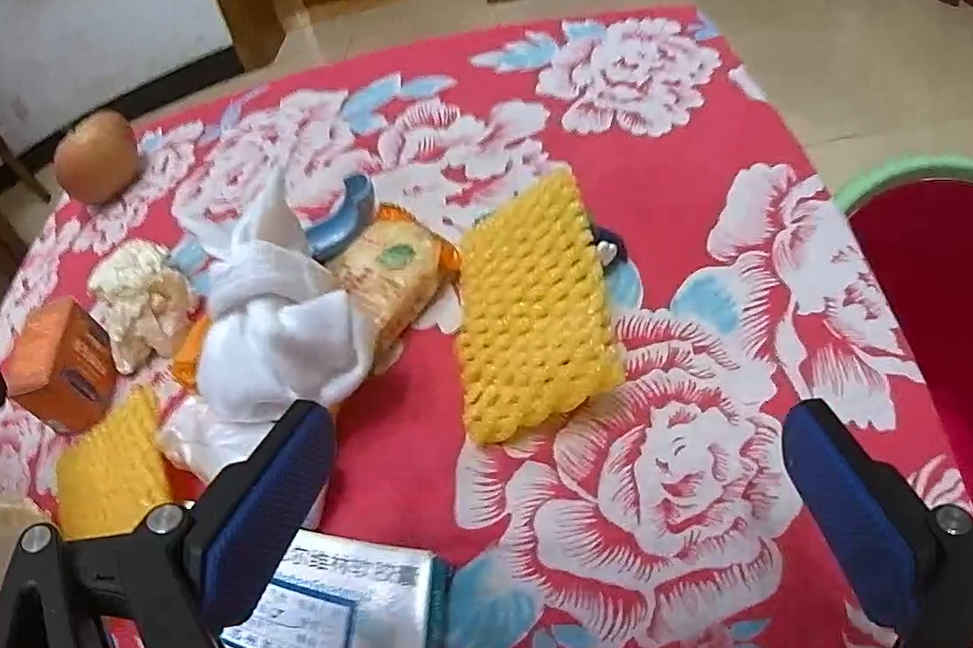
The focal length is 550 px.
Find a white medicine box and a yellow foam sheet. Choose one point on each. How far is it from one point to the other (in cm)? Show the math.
White medicine box: at (351, 626), depth: about 11.5 cm
Yellow foam sheet: at (536, 307), depth: about 17.6 cm
Gap in the image plane: about 9.9 cm
Depth gap = 17.6 - 11.5 = 6.1 cm
Distance = sqrt(gap in the image plane^2 + depth gap^2) = sqrt(9.9^2 + 6.1^2) = 11.6 cm
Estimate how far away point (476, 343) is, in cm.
18.3
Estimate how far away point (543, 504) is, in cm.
15.8
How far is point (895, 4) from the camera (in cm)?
153.8
